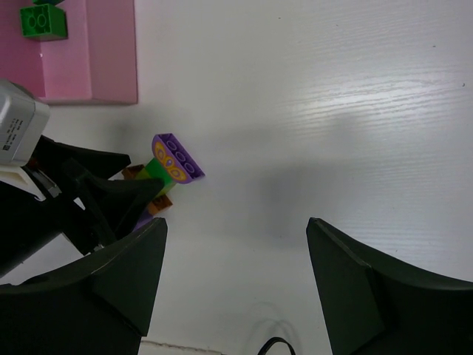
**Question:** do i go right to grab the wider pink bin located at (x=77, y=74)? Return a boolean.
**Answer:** false

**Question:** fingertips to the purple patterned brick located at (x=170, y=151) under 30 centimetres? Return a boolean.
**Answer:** true

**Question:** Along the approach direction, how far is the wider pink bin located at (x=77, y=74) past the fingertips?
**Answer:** Measured along the approach axis, the fingertips are short of the wider pink bin located at (x=77, y=74) by 10.1 inches.

